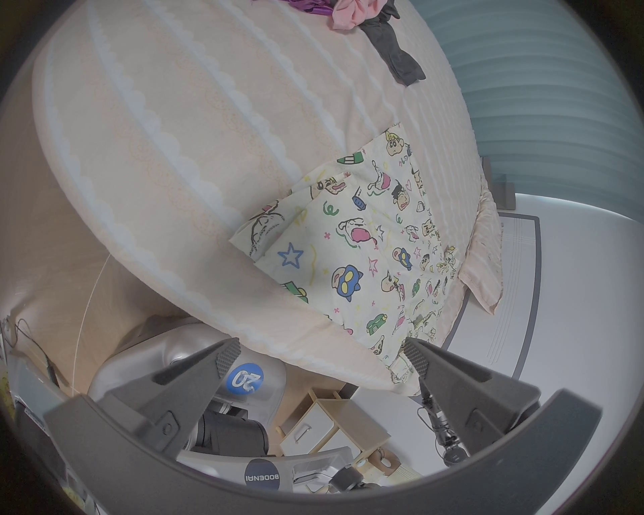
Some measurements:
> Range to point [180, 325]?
31.3 cm
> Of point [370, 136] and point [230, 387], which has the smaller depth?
point [370, 136]
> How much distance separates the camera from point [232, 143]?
12.5 cm
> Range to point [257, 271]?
16.0 cm
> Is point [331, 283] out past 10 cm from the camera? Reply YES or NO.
YES
